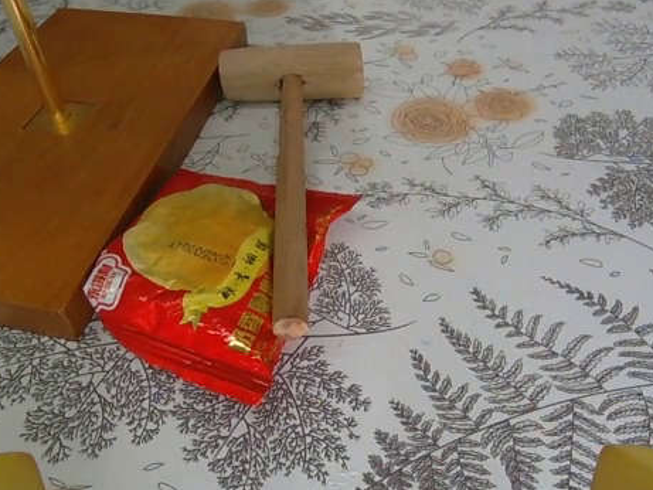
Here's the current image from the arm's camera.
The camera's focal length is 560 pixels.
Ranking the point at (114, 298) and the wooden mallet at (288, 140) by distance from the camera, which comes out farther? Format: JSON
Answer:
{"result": "wooden mallet at (288, 140)"}
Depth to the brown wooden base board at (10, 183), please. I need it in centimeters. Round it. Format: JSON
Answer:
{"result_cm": 23}
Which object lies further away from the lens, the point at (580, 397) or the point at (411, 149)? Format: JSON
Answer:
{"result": "point at (411, 149)"}
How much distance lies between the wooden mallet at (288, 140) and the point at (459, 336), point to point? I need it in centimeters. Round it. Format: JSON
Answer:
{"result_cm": 11}
